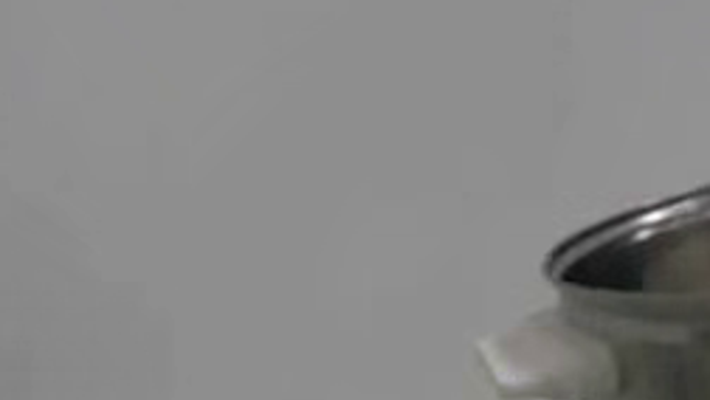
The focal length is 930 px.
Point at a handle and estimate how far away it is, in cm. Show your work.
Location: (545, 359)
Edges: (494, 380), (603, 343)
Apparent size = sqrt((603 - 494)^2 + (380 - 343)^2) = 115 px
Actual size: about 4.4 cm
Distance = focal length * actual size / apparent size = 930 * 4.4 / 115 = 35.6 cm
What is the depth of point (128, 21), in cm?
66.3
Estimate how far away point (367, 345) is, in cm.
70.6
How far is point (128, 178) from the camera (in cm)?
68.2
